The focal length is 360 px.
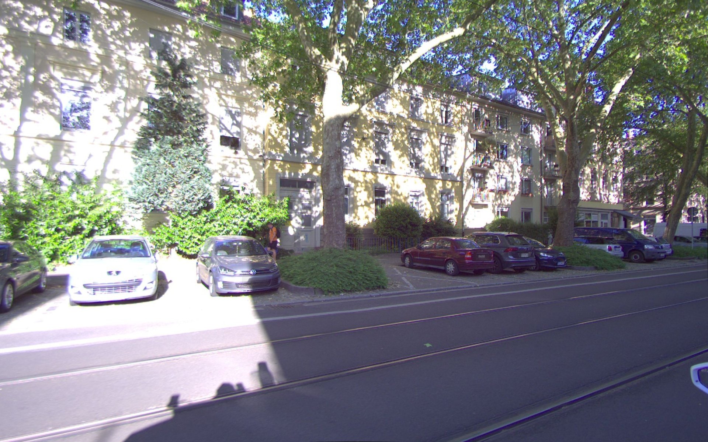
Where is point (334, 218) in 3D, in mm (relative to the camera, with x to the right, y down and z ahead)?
(-719, -160, 11767)

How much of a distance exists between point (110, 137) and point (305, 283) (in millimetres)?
14068

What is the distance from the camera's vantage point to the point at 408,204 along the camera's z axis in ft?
73.7

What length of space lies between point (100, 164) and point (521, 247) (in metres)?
19.3

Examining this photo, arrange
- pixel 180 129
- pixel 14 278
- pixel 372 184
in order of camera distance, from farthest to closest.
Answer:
1. pixel 372 184
2. pixel 180 129
3. pixel 14 278

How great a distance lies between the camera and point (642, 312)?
22.2 ft

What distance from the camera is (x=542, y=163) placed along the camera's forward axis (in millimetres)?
35750

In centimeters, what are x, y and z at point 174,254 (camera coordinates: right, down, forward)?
(-818, 134, 1632)

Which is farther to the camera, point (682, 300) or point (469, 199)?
point (469, 199)

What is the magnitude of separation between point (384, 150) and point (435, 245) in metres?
12.9

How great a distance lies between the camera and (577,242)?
59.3 ft

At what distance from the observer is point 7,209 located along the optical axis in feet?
42.1

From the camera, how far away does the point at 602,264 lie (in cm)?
1671

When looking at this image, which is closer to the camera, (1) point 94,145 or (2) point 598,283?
(2) point 598,283

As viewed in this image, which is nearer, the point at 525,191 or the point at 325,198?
the point at 325,198

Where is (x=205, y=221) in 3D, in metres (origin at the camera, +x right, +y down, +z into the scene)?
(-6.88, -0.08, 16.58)

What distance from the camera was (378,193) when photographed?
2778 cm

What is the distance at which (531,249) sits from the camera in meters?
15.1

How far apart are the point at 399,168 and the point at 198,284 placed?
1863cm

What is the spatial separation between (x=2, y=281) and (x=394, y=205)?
58.9ft

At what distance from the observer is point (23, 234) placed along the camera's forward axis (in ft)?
43.1

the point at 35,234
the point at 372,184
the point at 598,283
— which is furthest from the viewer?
the point at 372,184

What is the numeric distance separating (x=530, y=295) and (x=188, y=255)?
1418 centimetres
